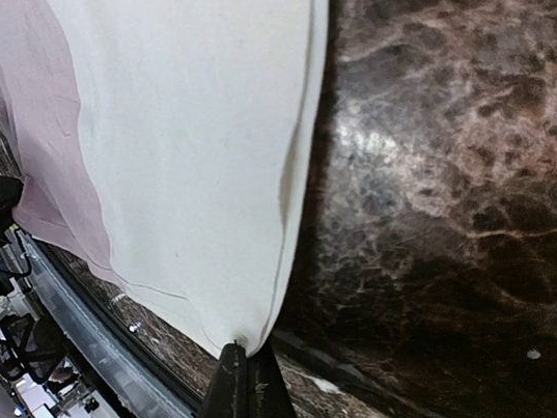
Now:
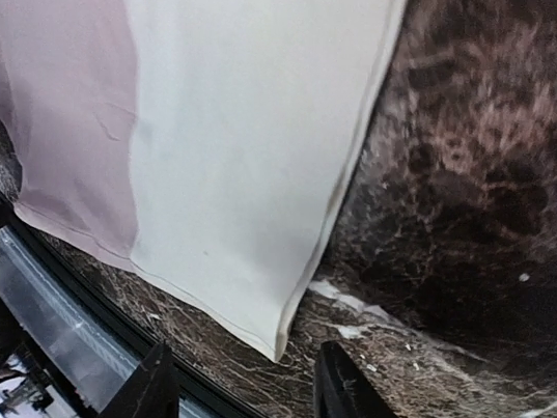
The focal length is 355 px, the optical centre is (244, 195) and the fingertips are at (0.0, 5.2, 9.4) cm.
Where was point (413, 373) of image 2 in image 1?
out of view
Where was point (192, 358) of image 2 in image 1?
[194, 384]
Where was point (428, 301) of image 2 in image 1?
[408, 368]
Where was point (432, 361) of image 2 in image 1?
out of view
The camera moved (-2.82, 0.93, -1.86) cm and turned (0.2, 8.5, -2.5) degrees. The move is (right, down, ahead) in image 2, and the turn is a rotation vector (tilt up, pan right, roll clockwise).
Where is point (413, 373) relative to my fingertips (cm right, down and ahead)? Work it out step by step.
In image 1: out of view, so can't triangulate
Depth by eye ≈ 10.2 cm
Right of the camera ≈ 5.8 cm
Down from the camera ≈ 6.1 cm
Offset = (right, down, depth) − fingertips = (5.8, 6.1, 10.2) − (0.0, 5.2, 9.4) = (5.8, 0.9, 0.8) cm
Between the fingers? no
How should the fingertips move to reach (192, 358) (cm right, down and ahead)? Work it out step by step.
In image 1: (194, 384)
Lens distortion: significant, but it mostly cancels in the depth
Without the rotation = (194, 384) rotated by (-0.2, -8.5, 2.5) degrees = (130, 389)
Disparity in x = 130 − 192 = -62 px
Pixels from centre = 130 − 244 = -114 px
Depth = (focal length × move right − pixels from centre × move ahead) ÷ disparity = (355 × (-2.82) − (-114) × (-1.86)) ÷ (-62) = (-1001.1 − 212.04) ÷ (-62) = -1213.14 ÷ (-62) = 19.6 cm
Right of the camera ≈ -3.1 cm
Down from the camera ≈ 9.7 cm
Offset = (right, down, depth) − fingertips = (-3.1, 9.7, 19.6) − (0.0, 5.2, 9.4) = (-3.1, 4.5, 10.2) cm
Between the fingers? no
